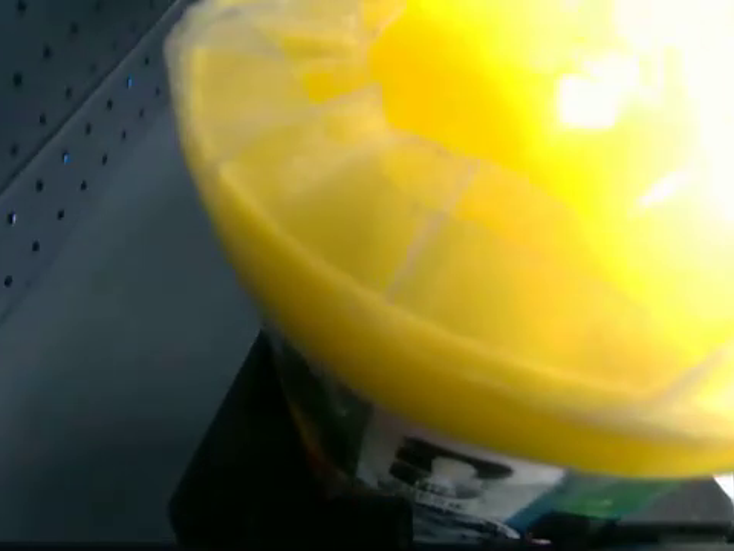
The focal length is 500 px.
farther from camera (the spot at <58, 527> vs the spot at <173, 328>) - The spot at <173, 328>.
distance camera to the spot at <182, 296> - 294 mm.
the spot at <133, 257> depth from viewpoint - 312 mm.
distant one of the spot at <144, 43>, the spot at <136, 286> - The spot at <144, 43>.
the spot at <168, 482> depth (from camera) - 235 mm.
